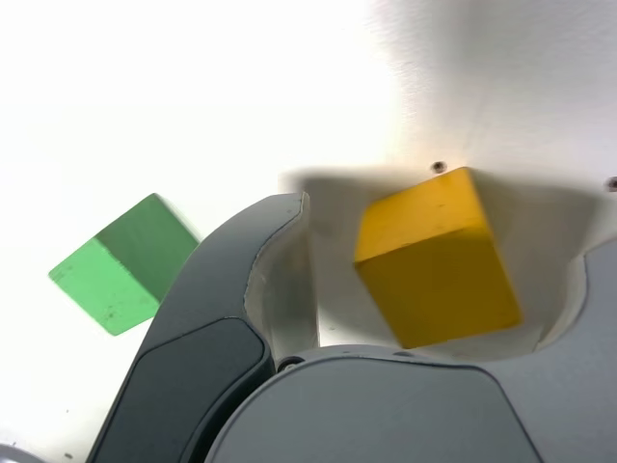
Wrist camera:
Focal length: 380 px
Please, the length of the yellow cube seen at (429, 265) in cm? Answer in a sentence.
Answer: I'd say 5cm.
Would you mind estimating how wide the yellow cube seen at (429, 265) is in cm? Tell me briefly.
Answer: Maybe 4cm.
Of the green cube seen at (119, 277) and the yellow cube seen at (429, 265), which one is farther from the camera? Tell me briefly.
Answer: Farther: the green cube
